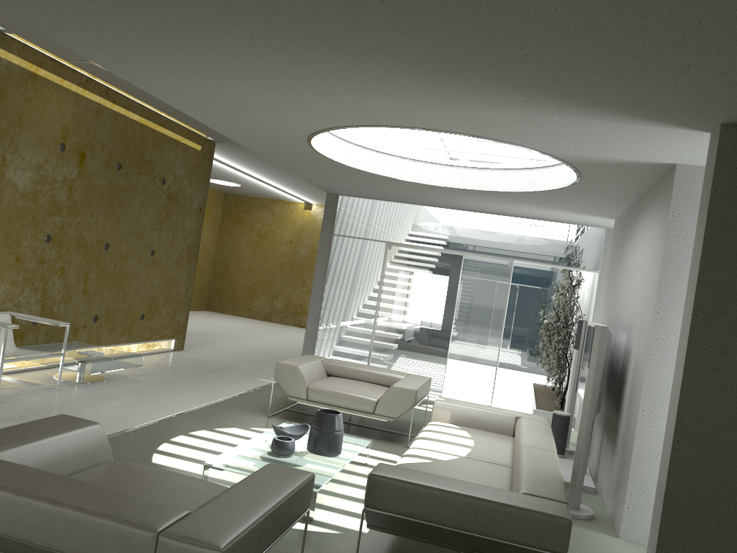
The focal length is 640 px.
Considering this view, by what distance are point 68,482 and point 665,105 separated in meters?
3.36

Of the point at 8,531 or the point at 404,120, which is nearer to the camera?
the point at 8,531

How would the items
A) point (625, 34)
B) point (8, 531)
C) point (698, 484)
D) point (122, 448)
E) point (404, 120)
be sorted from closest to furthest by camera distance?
point (8, 531)
point (625, 34)
point (698, 484)
point (404, 120)
point (122, 448)

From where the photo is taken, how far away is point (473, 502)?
3130 mm

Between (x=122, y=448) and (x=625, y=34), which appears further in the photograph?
(x=122, y=448)

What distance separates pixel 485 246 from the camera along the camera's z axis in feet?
28.8

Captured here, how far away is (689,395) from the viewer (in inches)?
138

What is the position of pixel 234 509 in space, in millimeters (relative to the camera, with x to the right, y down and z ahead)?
(-526, 913, 2502)

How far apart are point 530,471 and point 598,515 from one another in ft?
5.54

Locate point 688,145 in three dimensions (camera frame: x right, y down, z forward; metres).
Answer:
(2.03, -0.83, 4.05)

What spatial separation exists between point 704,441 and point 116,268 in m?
6.90

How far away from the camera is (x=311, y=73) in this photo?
3766 millimetres

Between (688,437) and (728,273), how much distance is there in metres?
0.93

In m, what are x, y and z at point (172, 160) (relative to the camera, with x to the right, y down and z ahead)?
(-2.75, -1.63, 8.96)

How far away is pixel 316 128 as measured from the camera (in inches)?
205

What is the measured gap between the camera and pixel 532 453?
417cm

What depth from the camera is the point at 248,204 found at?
17368 millimetres

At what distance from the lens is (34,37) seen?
5965 millimetres

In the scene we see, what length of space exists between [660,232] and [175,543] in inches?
159

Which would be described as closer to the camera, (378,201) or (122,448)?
(122,448)

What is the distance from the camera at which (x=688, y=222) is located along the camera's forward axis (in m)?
4.51

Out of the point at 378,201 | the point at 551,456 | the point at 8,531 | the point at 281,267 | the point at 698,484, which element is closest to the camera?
the point at 8,531

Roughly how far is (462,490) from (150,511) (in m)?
1.54
